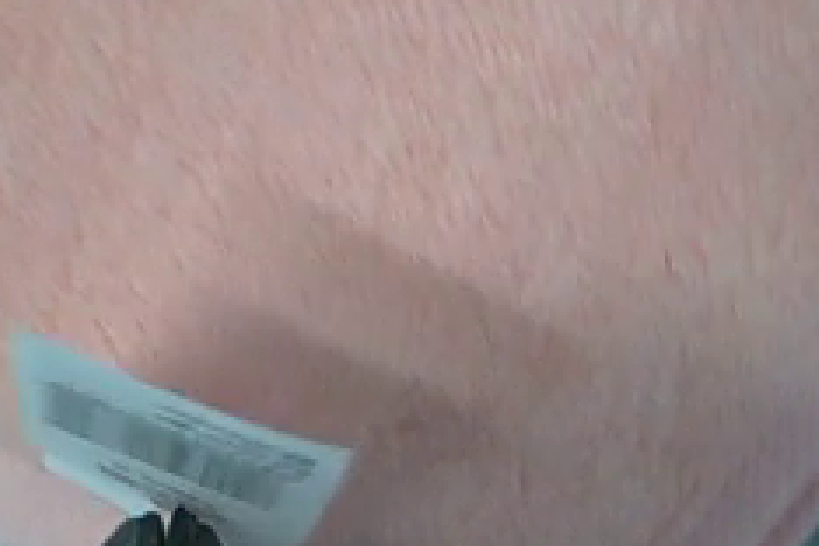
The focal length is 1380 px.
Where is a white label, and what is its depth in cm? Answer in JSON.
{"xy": [152, 449], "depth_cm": 14.5}
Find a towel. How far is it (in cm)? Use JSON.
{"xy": [502, 19], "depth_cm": 12.0}
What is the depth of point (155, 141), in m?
0.136
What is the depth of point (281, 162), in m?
0.132
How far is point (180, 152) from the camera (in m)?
0.135
